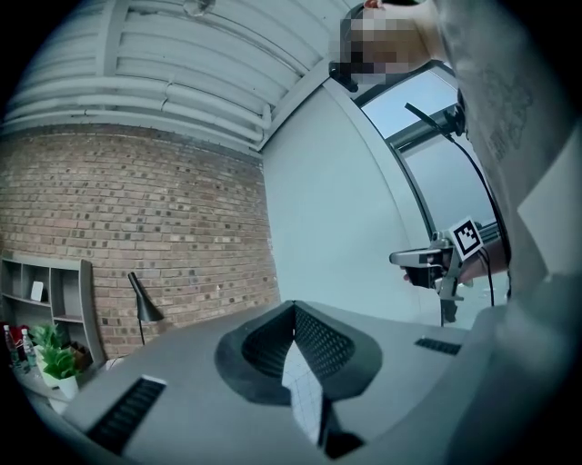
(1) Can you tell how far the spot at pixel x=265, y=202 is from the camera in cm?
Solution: Roughly 141.4 cm
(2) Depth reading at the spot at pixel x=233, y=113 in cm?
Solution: Roughly 91.1 cm
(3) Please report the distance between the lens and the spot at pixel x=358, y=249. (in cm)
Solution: Roughly 72.6 cm
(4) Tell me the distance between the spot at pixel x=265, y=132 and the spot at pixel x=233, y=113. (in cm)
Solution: Roughly 41.1 cm
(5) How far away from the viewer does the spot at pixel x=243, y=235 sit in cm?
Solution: Roughly 114.2 cm
